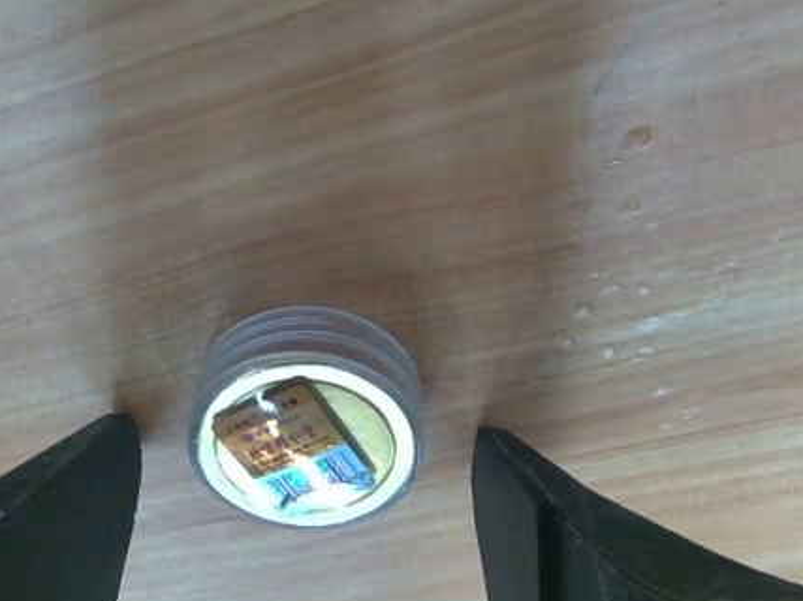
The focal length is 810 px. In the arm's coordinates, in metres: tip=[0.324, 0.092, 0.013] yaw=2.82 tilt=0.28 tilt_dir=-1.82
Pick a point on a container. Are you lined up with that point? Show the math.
Container: at (305, 438)
Spot straight below the gripper: (302, 436)
Gap right in the image: about 0.002 m
Gap up in the image: about 0.013 m
Image right, in the arm's axes = (cos(yaw), sin(yaw)) = (cos(2.82), sin(2.82)) = (-0.949, 0.316)
Image up, in the arm's axes = (-sin(yaw), cos(yaw)) = (-0.316, -0.949)
Move = gap right * image right + gap up * image up = 0.002 * (-0.949, 0.316) + 0.013 * (-0.316, -0.949) = (-0.006, -0.012) m
Goal = tip + move = (0.324, 0.092) + (-0.006, -0.012) = (0.318, 0.080) m
Distance to move = sqrt((-0.006)^2 + (-0.012)^2) = 0.013 m
Lined up (within 0.02 m)? 0.013 < 0.02, so yes
